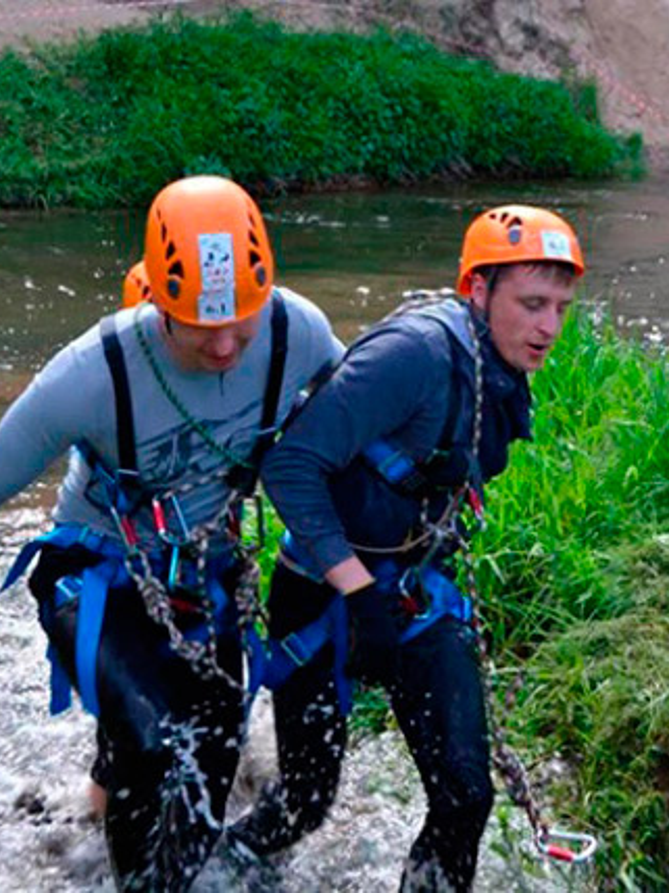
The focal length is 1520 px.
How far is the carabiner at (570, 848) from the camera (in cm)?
375.0
